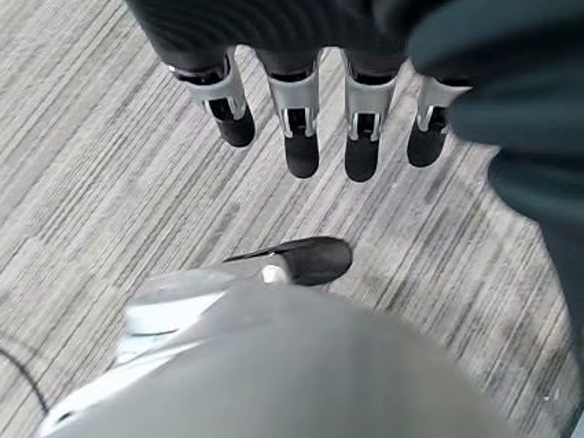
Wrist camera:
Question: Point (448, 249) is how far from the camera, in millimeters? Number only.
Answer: 509

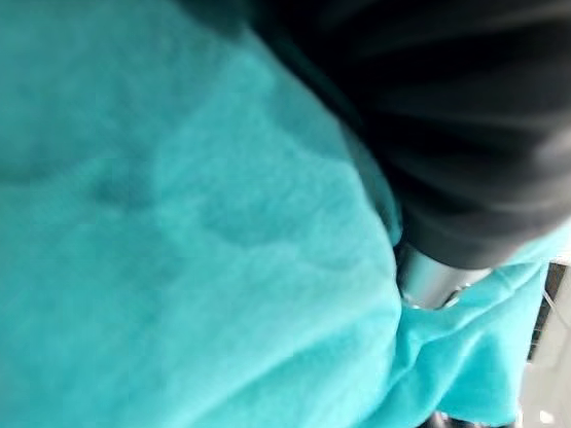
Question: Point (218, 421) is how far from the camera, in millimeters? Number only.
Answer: 78

